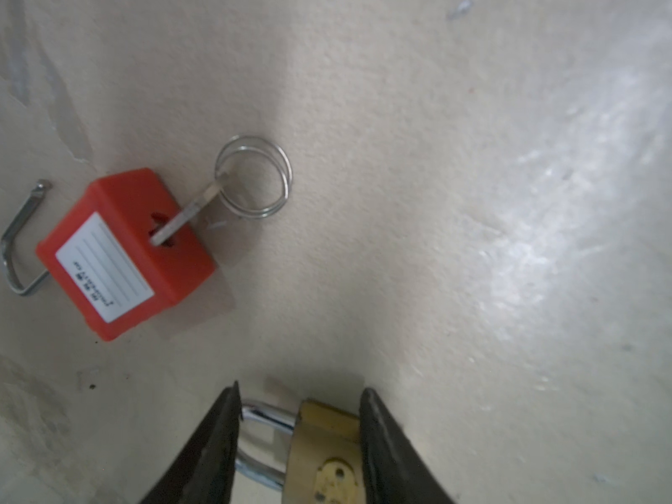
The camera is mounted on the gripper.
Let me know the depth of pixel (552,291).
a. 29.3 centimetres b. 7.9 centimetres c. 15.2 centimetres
b. 7.9 centimetres
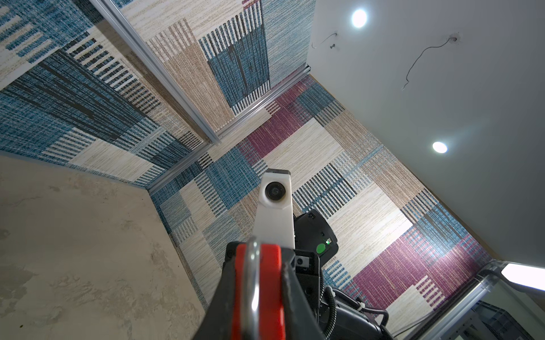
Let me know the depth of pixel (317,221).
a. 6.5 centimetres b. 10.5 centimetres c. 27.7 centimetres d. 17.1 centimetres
c. 27.7 centimetres
